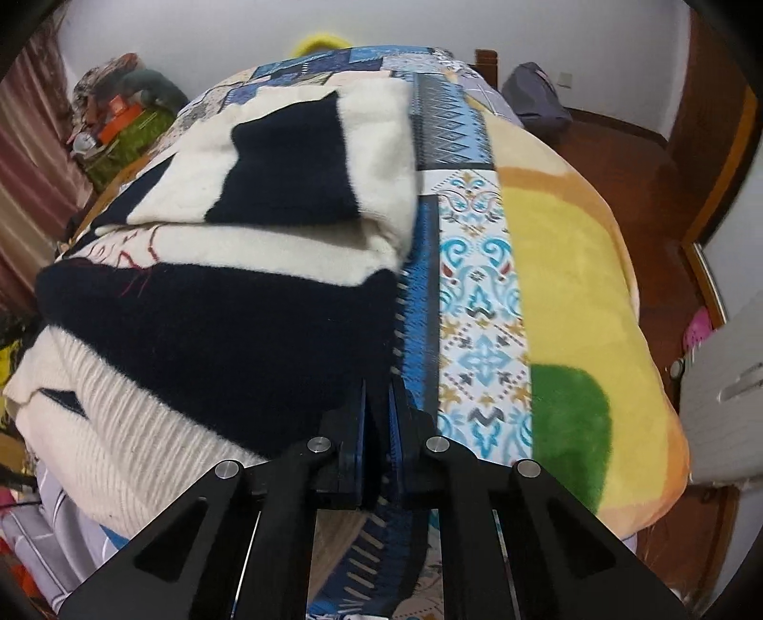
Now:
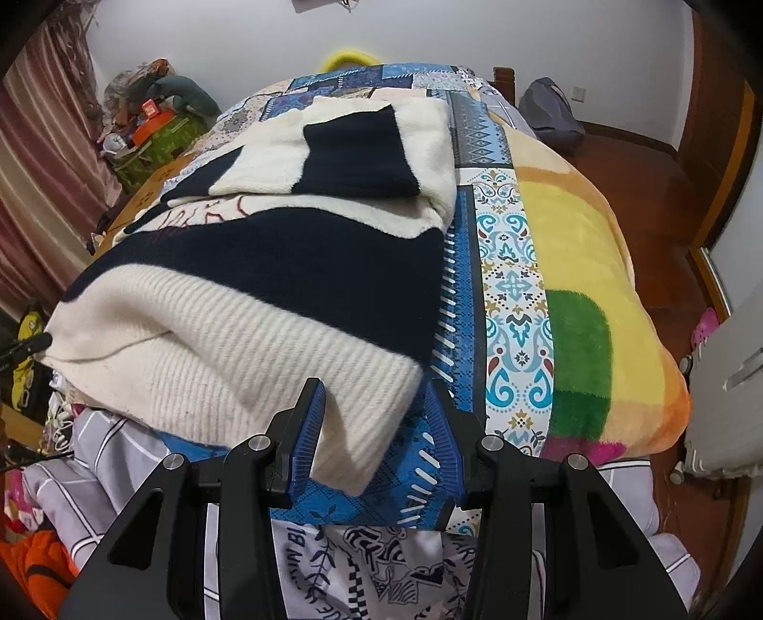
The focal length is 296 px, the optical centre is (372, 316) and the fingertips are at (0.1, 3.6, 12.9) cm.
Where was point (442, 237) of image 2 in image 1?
[395, 281]
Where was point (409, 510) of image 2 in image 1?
[349, 605]
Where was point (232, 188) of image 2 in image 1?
[149, 216]
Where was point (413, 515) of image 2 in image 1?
[354, 607]
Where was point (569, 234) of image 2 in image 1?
[567, 266]
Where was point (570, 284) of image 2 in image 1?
[566, 354]
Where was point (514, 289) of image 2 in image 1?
[484, 366]
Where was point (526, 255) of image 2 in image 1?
[506, 306]
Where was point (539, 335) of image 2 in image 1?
[513, 440]
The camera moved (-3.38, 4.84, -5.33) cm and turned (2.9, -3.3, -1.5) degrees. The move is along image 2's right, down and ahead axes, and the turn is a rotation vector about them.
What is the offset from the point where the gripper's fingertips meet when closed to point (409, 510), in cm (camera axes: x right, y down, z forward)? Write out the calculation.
In image 1: (349, 605)
Lens distortion: too large to triangulate
Depth ≈ 13.6 cm
Right of the camera ≈ 2.0 cm
Down from the camera ≈ 10.7 cm
Offset = (right, down, depth) - fingertips = (2.0, 10.7, 13.6) - (0.1, 3.6, 12.9) = (1.9, 7.1, 0.7) cm
Between the fingers? no
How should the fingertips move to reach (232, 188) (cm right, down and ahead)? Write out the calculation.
In image 1: (149, 216)
Lens distortion: too large to triangulate
Depth ≈ 24.8 cm
Right of the camera ≈ -13.8 cm
Down from the camera ≈ -12.6 cm
Offset = (right, down, depth) - fingertips = (-13.8, -12.6, 24.8) - (0.1, 3.6, 12.9) = (-13.9, -16.2, 11.9) cm
Between the fingers? no
